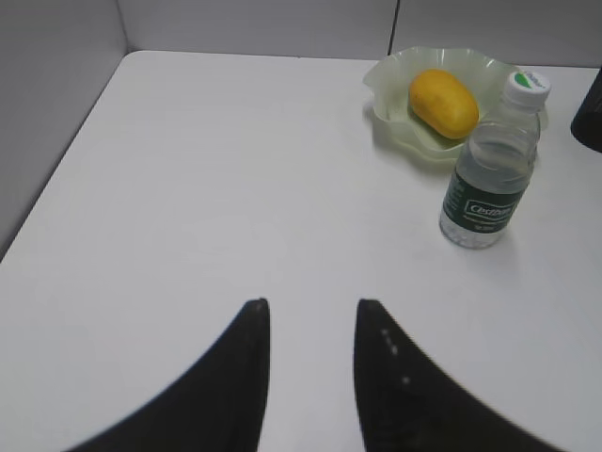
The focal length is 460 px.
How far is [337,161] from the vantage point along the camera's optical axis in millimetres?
534

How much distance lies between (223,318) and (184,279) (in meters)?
0.06

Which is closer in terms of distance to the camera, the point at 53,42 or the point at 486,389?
the point at 486,389

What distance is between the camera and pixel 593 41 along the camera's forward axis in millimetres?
681

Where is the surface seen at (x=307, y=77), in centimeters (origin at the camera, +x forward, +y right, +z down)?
(65.8, 0.9, -18.7)

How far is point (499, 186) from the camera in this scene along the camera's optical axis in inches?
15.33

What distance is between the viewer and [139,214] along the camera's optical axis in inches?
18.43

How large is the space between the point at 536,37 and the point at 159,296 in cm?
63.1

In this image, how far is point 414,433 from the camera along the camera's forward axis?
0.213 ft

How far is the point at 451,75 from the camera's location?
583 millimetres

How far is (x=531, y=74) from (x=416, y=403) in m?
0.34

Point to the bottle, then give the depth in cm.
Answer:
(489, 174), 38.6 cm

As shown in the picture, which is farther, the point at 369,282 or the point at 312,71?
the point at 312,71

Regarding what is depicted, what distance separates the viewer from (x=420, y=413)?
0.230ft

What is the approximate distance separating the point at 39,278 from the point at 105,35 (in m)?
0.36

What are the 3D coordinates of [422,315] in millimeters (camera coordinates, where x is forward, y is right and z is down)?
(396, 104, 90)

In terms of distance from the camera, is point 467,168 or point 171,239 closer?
point 467,168

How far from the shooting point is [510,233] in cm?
46.5
